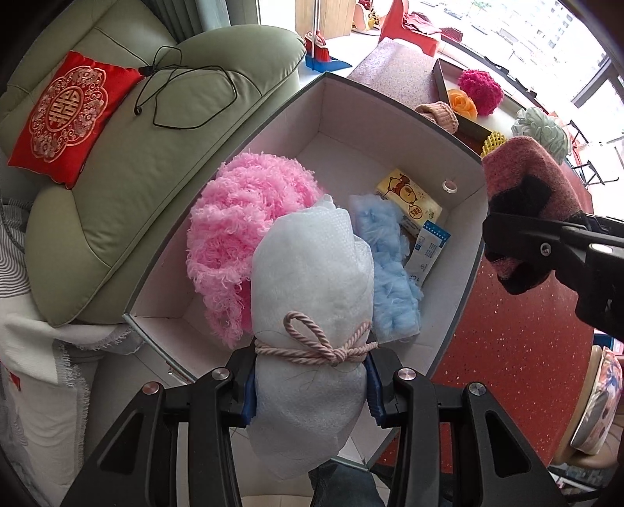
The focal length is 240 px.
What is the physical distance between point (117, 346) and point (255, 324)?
76.9 cm

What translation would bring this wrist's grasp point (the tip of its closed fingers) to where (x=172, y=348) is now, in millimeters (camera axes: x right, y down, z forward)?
(-101, 24, 14)

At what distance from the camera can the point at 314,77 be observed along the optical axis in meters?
1.043

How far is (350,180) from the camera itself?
0.876 feet

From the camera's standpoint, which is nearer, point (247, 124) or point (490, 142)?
point (490, 142)

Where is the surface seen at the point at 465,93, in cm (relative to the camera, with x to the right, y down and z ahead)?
(26.5, -30.4, 27.7)

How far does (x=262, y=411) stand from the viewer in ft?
0.236

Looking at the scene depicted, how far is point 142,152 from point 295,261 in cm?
51.7

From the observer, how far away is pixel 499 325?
0.244m

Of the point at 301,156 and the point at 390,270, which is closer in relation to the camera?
the point at 390,270

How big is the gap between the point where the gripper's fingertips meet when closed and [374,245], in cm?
10.7

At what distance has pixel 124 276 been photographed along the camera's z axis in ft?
1.430

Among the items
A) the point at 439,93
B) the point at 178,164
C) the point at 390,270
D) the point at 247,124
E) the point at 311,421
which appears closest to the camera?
the point at 311,421

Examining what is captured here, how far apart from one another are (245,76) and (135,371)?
107.2 centimetres

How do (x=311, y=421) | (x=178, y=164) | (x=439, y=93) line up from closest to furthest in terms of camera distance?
(x=311, y=421) < (x=439, y=93) < (x=178, y=164)

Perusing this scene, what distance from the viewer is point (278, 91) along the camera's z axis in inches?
20.27

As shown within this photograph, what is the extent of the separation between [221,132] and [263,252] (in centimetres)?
49.7

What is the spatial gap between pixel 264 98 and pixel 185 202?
32.2 cm

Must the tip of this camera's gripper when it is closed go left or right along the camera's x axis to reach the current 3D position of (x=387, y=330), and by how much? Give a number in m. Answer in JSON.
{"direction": "right", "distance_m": 0.060}

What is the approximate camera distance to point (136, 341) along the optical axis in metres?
0.619

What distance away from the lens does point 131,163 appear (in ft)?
1.207

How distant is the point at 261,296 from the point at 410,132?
0.731ft

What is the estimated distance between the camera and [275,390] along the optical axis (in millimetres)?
72

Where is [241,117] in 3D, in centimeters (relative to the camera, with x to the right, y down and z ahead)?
(-17.0, -35.1, 47.3)

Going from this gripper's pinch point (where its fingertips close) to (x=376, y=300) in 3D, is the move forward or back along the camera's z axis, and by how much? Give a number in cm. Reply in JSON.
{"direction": "forward", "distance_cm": 6.3}

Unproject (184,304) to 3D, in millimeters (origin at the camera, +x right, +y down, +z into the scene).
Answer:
(-130, 37, 215)
